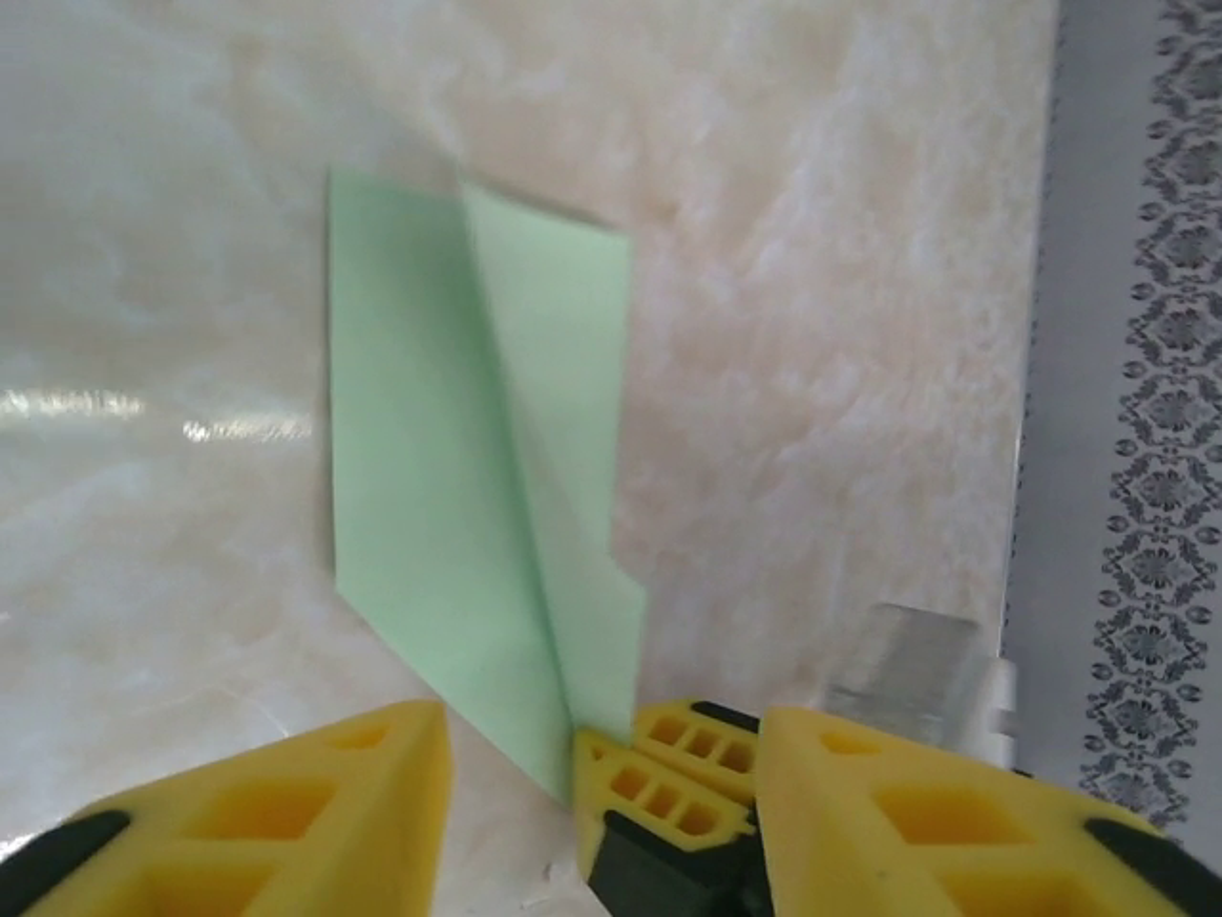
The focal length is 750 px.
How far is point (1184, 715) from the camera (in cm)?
56.0
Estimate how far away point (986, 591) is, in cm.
50.6
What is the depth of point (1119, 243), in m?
0.57
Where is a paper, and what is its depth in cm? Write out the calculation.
Position in the image: (478, 306)
Edges: (474, 188), (495, 744)
Size in pixels = sqrt((495 - 474)**2 + (744 - 188)**2) = 556 px
Actual size ~ 15.5 cm
Depth = focal length * actual size / size in pixels = 750 * 15.5 / 556 = 20.9 cm
